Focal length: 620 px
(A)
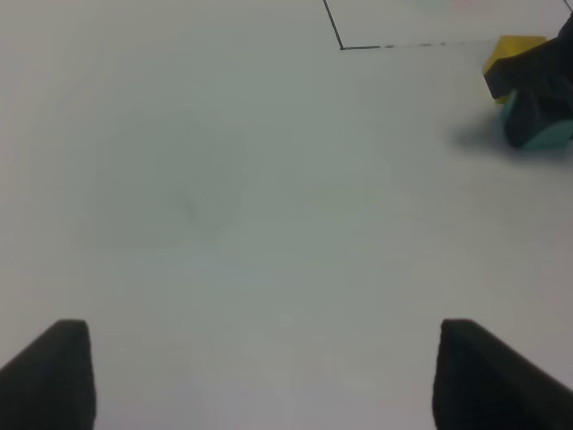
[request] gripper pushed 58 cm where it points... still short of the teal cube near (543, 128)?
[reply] no
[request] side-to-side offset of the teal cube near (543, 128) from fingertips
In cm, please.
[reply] right 20.2 cm
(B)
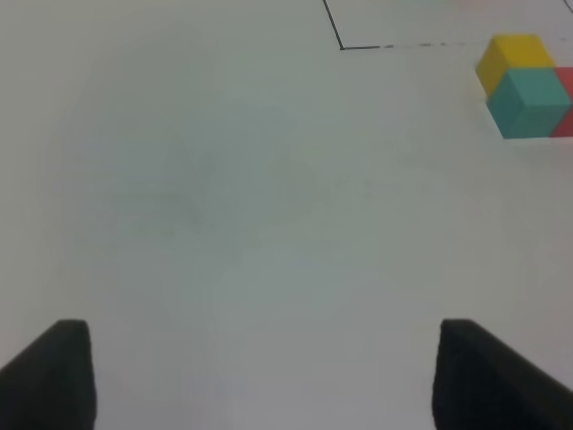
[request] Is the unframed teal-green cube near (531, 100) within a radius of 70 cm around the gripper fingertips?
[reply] yes
